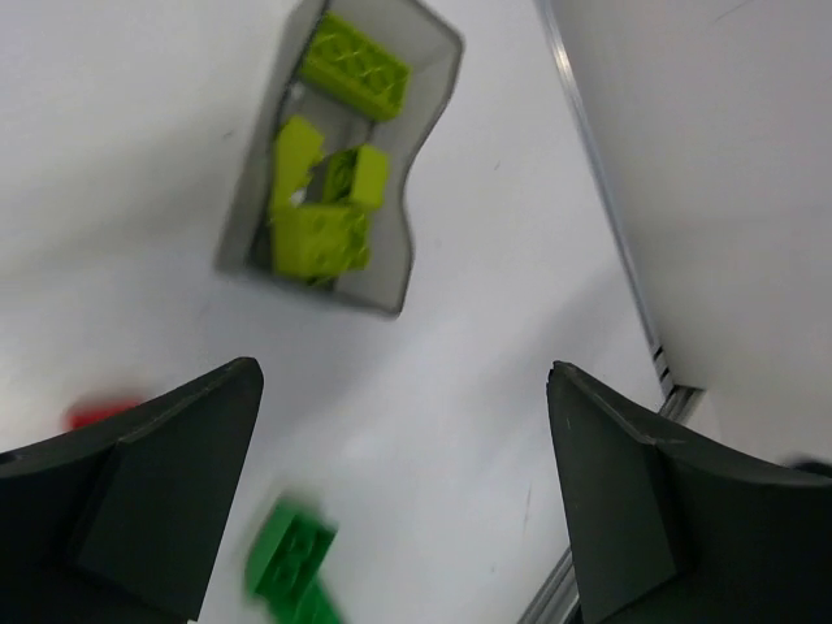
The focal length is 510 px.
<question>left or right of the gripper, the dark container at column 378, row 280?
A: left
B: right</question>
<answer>A</answer>
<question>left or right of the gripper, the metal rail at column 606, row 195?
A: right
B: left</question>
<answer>A</answer>
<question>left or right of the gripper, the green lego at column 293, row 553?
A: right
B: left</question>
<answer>B</answer>
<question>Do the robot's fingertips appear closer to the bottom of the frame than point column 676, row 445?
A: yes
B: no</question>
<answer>B</answer>
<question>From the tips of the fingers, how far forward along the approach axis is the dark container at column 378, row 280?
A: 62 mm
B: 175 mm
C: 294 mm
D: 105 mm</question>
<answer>D</answer>
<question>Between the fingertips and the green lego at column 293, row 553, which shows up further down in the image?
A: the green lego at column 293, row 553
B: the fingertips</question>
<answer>A</answer>
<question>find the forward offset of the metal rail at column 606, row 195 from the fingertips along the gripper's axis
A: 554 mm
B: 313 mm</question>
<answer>B</answer>
